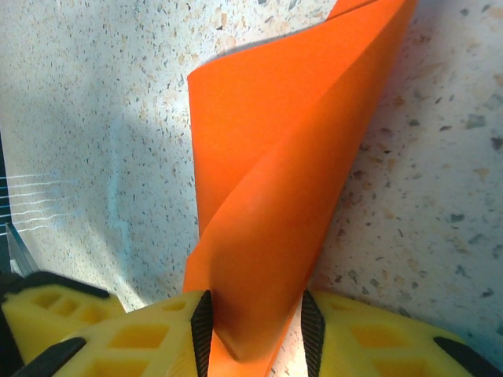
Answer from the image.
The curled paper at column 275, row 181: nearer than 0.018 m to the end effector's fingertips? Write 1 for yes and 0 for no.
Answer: 0
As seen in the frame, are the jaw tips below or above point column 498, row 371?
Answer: above
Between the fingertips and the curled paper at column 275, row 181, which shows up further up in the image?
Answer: the curled paper at column 275, row 181
